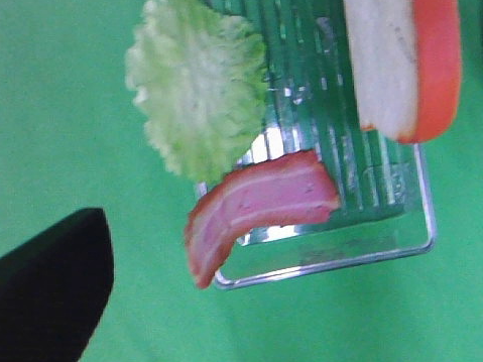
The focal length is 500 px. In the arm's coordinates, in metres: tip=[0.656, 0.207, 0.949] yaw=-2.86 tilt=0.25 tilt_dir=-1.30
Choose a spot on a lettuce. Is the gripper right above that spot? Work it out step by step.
Lettuce: at (198, 92)
Going straight down, the gripper lands at: (304, 121)
Gap right in the image: about -0.064 m
Gap up in the image: about 0.022 m
Image right, in the arm's axes = (cos(yaw), sin(yaw)) = (cos(-2.86), sin(-2.86)) = (-0.961, -0.278)
Image up, in the arm's axes = (-sin(yaw), cos(yaw)) = (0.278, -0.961)
Move = gap right * image right + gap up * image up = -0.064 * (-0.961, -0.278) + 0.022 * (0.278, -0.961) = (0.068, -0.003) m
Goal = tip + move = (0.656, 0.207) + (0.068, -0.003) = (0.724, 0.204) m
Distance to move = sqrt(0.068^2 + (-0.003)^2) = 0.068 m
Lined up (within 0.02 m)? 0.068 >= 0.02, so no
